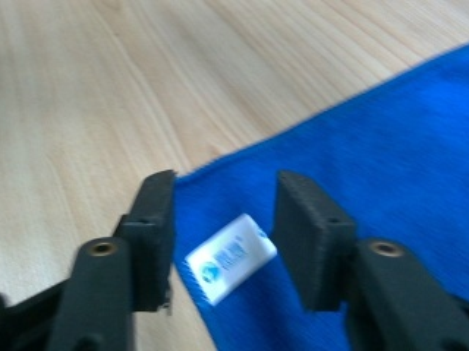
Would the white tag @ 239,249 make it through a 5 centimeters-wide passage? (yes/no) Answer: yes
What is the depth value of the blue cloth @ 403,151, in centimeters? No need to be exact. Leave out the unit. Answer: 15
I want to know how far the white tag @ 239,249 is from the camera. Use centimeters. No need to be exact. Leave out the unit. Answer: 13
